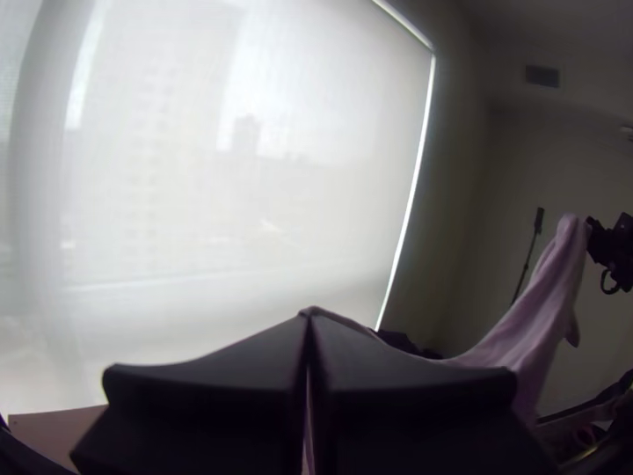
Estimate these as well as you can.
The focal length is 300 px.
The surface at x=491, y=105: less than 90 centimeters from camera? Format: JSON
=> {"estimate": false}
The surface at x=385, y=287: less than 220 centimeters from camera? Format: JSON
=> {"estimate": true}
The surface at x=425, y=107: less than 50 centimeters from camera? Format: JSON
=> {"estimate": false}
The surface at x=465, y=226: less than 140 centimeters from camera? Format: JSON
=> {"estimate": false}
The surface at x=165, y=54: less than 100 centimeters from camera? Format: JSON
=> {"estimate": true}
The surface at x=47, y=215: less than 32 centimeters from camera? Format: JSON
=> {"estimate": false}
